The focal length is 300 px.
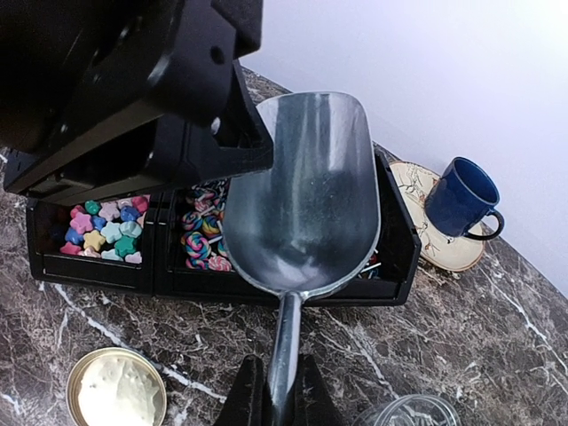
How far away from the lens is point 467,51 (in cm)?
36.7

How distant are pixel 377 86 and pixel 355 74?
0.05 m

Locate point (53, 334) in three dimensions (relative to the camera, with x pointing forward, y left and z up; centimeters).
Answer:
(20.7, 19.8, -10.8)

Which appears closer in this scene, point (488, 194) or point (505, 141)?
point (488, 194)

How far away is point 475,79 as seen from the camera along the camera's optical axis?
0.38 m

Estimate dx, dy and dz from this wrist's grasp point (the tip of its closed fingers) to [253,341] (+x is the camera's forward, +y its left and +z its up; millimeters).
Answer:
(163, 20, -63)

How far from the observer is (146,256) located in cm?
22.5

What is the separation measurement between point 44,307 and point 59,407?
95 mm

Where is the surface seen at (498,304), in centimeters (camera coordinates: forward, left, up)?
(34.8, -32.5, -13.3)

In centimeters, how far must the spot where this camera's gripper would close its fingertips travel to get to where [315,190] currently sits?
8.7

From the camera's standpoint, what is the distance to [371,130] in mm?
546

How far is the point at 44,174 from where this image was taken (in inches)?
2.47

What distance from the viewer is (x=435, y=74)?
42.0 centimetres

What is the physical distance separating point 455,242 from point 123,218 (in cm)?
43.4

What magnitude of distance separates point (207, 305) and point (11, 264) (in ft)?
0.71

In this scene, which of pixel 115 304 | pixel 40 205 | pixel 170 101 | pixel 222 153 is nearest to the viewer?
pixel 170 101

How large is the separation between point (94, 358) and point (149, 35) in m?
0.26

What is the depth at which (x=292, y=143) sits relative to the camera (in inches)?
6.09

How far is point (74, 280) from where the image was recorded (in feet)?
0.71

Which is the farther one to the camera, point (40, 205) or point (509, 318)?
point (509, 318)

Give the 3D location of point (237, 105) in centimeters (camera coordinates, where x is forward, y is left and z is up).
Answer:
(11.5, 1.5, 4.3)

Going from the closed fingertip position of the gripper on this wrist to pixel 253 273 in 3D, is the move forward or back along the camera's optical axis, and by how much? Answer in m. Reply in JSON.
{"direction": "forward", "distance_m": 0.027}

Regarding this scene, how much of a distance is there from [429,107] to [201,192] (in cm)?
40.2

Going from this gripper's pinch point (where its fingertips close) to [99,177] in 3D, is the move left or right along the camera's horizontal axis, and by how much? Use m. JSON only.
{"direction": "left", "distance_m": 0.046}

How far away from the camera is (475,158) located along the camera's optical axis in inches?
17.53

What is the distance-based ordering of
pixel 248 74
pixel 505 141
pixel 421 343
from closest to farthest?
pixel 421 343
pixel 505 141
pixel 248 74

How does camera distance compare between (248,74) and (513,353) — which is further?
(248,74)
